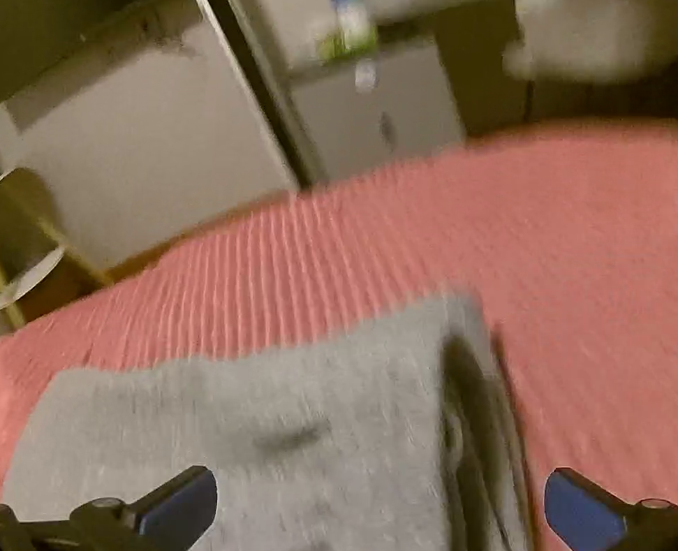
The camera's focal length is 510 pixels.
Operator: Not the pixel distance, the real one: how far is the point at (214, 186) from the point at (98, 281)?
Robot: approx. 2.4 feet
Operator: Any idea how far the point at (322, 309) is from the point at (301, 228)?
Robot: approx. 0.5 feet
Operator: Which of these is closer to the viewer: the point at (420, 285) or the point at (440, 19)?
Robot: the point at (420, 285)
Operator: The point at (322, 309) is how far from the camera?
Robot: approx. 1.3 feet
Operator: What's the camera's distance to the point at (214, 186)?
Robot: approx. 6.8 feet
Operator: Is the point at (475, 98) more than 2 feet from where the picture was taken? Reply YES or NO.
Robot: YES
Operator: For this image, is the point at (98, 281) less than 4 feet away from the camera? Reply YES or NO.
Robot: NO
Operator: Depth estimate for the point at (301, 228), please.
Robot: approx. 1.7 feet
